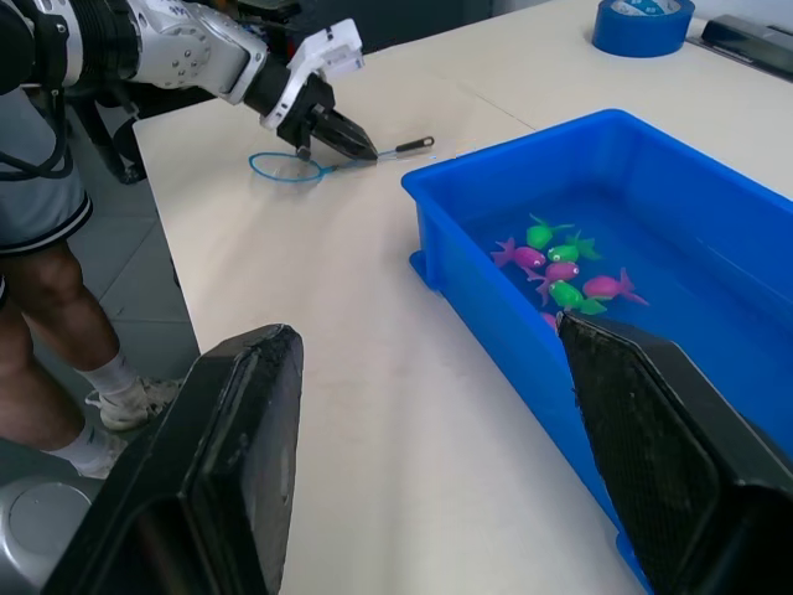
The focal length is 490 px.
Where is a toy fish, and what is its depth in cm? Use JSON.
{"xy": [601, 288], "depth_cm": 32.5}
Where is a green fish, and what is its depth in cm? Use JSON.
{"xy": [568, 298], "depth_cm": 32.3}
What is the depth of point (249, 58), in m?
0.41
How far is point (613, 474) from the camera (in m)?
0.08
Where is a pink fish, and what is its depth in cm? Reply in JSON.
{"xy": [524, 257], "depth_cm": 35.3}
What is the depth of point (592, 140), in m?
0.38
